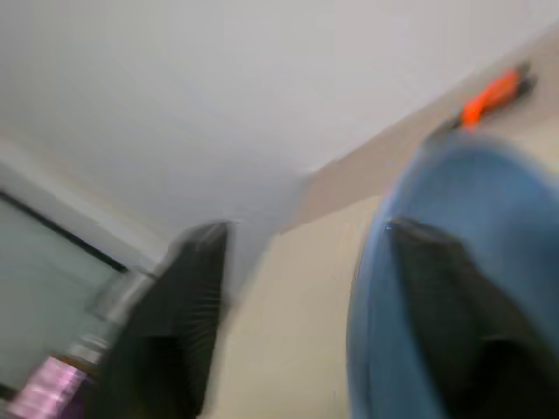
Next: the spot at pixel (442,406) or the blue plate seen at (489,201), which is closer to the camera? Format: JSON
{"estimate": "spot at pixel (442,406)"}

Estimate the distance that separates the spot at pixel (513,171) and the spot at pixel (396,203). (Unit: inches) Format: JSON
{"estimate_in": 2.9}

Need to know the nearer one: the spot at pixel (436,262) or the spot at pixel (513,171). Format: JSON
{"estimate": "spot at pixel (436,262)"}

Compute the depth of the spot at pixel (226,231) in camera coordinates. (Unit: inches) Format: JSON
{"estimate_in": 3.9}

Depth estimate for the spot at pixel (487,202), please. (Unit: inches) Format: JSON
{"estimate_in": 5.7}

What distance is the spot at pixel (396,203) from the camera at? (Unit: inches) Format: JSON
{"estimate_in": 4.4}

For this image, is the spot at pixel (162,280) less than 1 inch away from the camera? Format: JSON
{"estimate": false}

